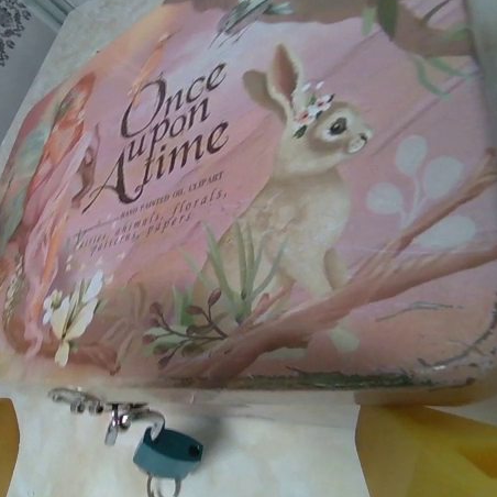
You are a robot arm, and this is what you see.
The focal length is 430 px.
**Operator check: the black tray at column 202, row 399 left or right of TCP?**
I can't tell, because I don't see any black tray.

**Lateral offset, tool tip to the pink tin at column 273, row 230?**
Approximately 0.8 inches right.

